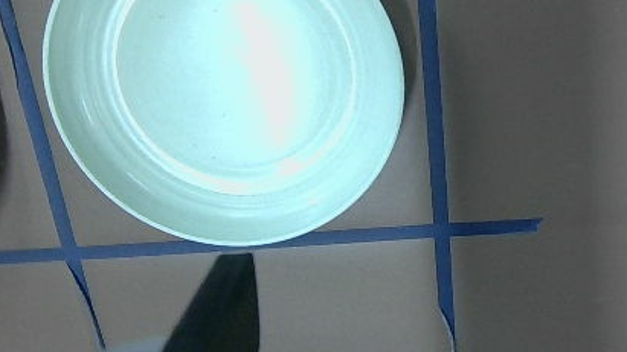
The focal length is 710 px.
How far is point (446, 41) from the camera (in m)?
0.407
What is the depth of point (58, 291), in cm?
46.6
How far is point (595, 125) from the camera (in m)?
0.423
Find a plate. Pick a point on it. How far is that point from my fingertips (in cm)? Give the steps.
Where the fingertips would meet: pixel (469, 268), depth: about 15.9 cm
Plate: pixel (225, 60), depth: about 40.5 cm
Ahead = object depth - fingertip depth = 40.5 - 15.9 = 24.6 cm
Right of the fingertips: about -12.1 cm
Down from the fingertips: about -5.9 cm
Distance = sqrt(ahead^2 + right^2 + down^2) = sqrt(24.6^2 + (-12.1)^2 + (-5.9)^2) = 28.0 cm
